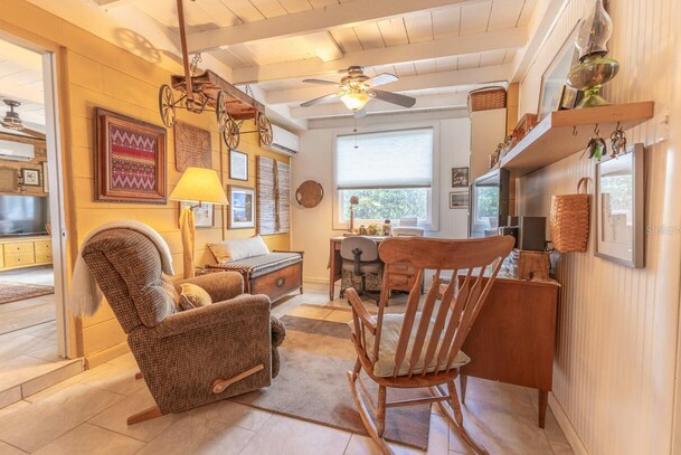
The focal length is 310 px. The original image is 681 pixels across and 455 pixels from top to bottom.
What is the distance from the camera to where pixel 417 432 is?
156cm

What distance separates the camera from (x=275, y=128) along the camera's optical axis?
4466 millimetres

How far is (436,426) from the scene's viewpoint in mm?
1628

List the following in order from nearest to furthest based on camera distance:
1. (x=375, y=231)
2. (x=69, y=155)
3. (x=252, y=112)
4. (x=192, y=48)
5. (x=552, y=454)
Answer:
1. (x=552, y=454)
2. (x=69, y=155)
3. (x=192, y=48)
4. (x=252, y=112)
5. (x=375, y=231)

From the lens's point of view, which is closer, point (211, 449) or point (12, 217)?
point (211, 449)

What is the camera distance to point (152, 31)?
8.05ft

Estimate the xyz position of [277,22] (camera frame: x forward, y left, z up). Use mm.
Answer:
(2378, 480, 1572)

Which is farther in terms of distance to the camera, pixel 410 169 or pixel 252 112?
pixel 410 169

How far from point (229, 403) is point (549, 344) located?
5.87 ft

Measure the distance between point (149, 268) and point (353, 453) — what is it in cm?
131

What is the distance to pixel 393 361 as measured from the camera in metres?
1.34

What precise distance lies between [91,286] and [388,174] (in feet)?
12.8

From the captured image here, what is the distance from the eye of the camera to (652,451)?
0.93 metres

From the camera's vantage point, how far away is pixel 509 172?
7.23ft

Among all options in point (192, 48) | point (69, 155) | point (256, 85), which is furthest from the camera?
point (256, 85)

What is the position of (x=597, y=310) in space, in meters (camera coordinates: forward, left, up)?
(1.31, -1.10, -0.35)

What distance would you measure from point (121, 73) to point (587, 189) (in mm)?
3177

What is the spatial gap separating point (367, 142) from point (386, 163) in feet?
1.48

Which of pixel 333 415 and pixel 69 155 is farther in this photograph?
pixel 69 155

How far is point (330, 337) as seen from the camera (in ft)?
9.17

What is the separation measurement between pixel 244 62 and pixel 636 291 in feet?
11.4

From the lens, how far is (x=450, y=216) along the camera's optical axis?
14.4ft

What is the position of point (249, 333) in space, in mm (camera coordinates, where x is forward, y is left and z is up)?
(1792, 527, -619)
